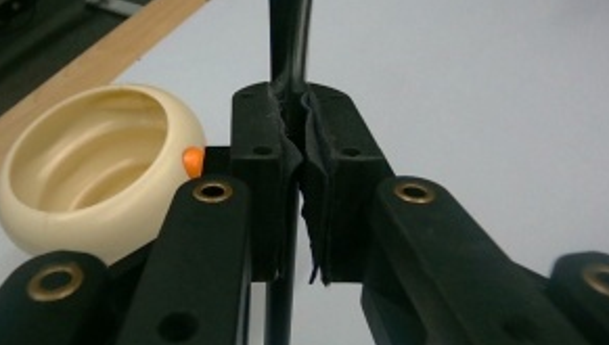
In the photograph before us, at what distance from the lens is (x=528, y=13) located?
39.6 cm

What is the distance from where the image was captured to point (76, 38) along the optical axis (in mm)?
1688

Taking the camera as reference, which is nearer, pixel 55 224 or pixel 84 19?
pixel 55 224

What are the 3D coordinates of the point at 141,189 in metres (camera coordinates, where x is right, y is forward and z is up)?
(-0.070, 0.188, -0.007)

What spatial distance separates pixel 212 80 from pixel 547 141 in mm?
253

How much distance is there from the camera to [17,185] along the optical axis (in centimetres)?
20.7

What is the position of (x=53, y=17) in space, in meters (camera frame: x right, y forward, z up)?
(-1.082, 1.812, 0.666)

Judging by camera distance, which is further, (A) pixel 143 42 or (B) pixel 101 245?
(A) pixel 143 42

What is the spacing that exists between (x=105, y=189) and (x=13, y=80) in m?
1.640

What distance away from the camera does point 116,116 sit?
0.250 meters

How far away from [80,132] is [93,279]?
214mm

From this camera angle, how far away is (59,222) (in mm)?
180

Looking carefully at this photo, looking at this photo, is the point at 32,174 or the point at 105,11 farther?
the point at 105,11

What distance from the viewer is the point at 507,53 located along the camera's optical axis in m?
0.367

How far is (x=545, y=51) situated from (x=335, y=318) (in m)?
0.267

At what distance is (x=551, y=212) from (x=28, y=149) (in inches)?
11.36

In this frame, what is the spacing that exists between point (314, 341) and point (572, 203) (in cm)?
16.7

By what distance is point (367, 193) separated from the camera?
8.4 cm

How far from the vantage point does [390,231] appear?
0.073 meters

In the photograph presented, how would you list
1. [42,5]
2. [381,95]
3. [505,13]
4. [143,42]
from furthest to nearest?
[42,5] → [143,42] → [505,13] → [381,95]

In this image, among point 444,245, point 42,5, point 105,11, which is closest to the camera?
point 444,245

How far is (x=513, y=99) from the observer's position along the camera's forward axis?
335mm

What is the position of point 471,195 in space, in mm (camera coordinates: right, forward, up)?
(100, 286, -13)
